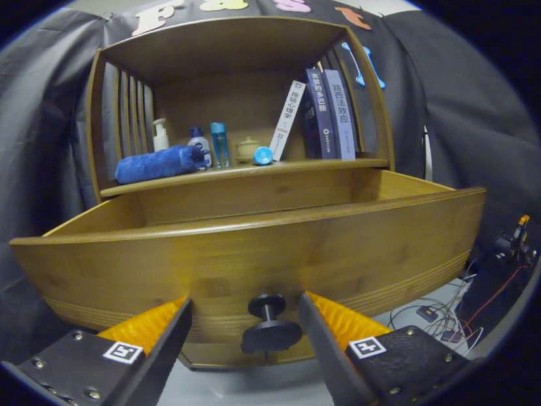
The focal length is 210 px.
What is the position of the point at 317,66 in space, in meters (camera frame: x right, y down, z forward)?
(0.165, -0.498, 0.537)

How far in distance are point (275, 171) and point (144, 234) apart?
0.253 metres

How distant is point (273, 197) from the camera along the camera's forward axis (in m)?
0.431

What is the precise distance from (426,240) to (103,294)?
10.97 inches

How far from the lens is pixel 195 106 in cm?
59.3

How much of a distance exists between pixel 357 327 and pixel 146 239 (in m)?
0.135

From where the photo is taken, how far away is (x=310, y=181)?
0.432 m

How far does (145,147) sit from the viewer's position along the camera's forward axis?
0.503 metres

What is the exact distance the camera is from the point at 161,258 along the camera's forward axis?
117 millimetres

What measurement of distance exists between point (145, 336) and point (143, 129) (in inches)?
23.26

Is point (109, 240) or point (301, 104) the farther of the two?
point (301, 104)

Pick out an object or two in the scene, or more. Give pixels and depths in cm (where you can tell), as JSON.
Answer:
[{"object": "drawer knob", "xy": [270, 326]}, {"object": "rolled blue towel", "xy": [159, 164], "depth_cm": 34.5}]

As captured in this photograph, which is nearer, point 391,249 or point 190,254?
point 190,254

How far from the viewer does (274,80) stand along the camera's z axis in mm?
613

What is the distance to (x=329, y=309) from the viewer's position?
0.113 m

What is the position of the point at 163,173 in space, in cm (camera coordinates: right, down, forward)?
(-19.4, -6.6, 35.5)

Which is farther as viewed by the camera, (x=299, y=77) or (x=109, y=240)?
(x=299, y=77)

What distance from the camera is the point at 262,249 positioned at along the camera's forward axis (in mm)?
124
